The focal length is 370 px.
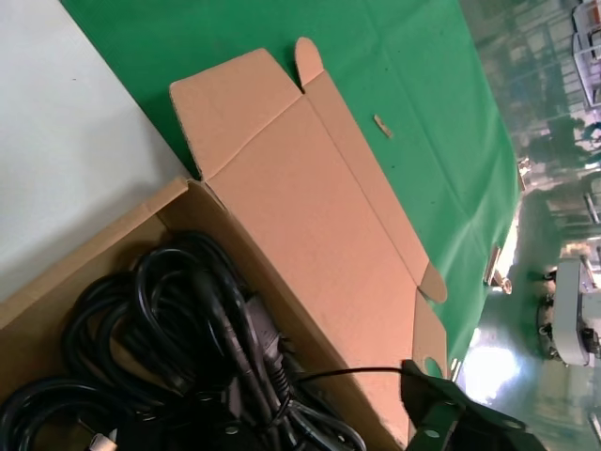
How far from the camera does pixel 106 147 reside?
7.93 inches

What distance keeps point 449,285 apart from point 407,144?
7.10 inches

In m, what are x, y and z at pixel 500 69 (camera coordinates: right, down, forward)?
(1.750, -1.398, 3.227)

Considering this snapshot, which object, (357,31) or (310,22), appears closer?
(310,22)

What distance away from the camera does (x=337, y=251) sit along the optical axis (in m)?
0.273

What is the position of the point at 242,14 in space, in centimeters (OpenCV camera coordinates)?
(-4.7, -16.7, 28.5)

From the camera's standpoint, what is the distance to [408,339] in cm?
32.9

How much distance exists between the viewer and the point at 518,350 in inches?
108.28

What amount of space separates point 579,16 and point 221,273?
6886 millimetres

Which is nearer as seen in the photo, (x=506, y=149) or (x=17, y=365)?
(x=17, y=365)

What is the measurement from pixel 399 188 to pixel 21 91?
336 millimetres

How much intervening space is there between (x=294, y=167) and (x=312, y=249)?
0.061m

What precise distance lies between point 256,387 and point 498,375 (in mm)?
2820

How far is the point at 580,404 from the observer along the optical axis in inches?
133.67

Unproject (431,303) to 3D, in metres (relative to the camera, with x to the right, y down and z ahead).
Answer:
(0.147, 0.085, 0.417)

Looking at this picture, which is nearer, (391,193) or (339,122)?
(339,122)

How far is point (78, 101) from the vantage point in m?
0.195

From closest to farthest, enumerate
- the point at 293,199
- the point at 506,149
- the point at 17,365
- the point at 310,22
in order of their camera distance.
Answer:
the point at 17,365, the point at 293,199, the point at 310,22, the point at 506,149

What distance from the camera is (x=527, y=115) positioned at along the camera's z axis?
3.630 m

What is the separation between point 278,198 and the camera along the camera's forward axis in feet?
0.759

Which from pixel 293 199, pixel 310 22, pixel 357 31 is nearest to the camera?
pixel 293 199

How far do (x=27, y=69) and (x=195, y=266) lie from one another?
12.9 centimetres

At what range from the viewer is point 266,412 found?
0.594ft
